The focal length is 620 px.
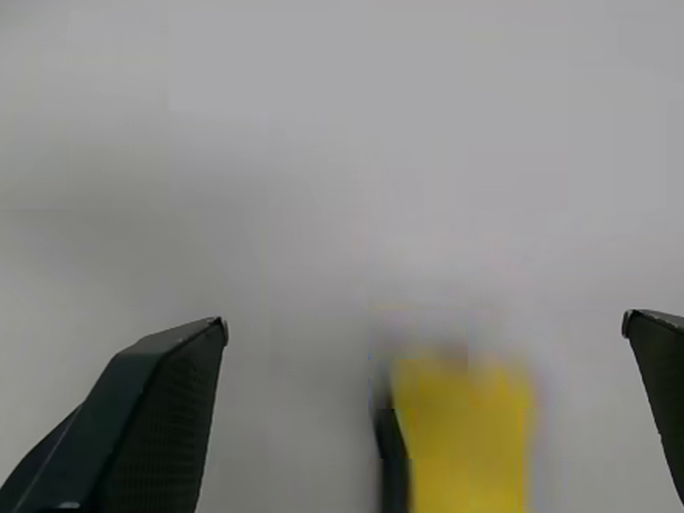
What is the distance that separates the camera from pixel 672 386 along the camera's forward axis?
0.087m

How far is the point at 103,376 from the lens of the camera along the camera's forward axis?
73 millimetres

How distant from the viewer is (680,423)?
86 millimetres

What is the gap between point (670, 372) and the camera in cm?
8.6

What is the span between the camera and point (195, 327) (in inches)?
3.97

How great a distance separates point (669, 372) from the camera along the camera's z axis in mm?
87

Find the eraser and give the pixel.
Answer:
(464, 504)

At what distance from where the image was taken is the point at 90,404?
6.8 centimetres

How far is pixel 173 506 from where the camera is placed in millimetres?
77
